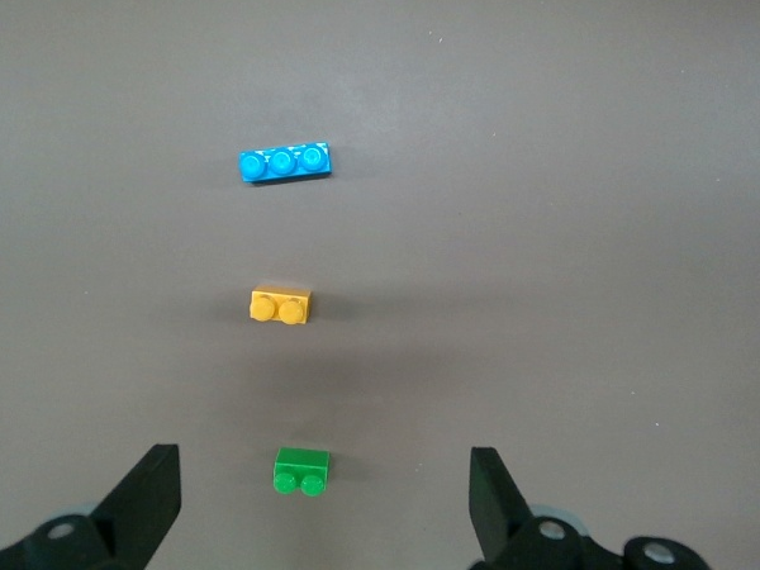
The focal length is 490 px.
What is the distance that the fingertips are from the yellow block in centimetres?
approx. 37.8 centimeters
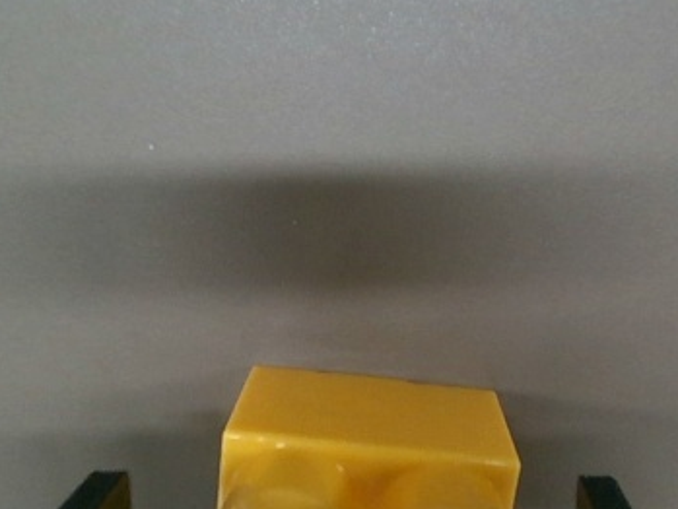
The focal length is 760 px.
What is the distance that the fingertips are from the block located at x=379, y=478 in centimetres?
approx. 1.2 centimeters
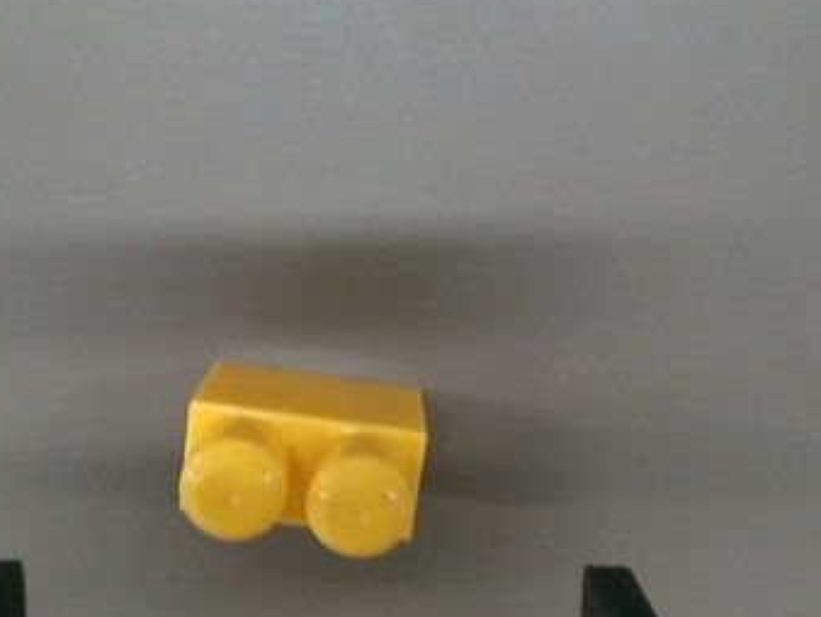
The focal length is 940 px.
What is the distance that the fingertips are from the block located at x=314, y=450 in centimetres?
approx. 8.0 centimeters
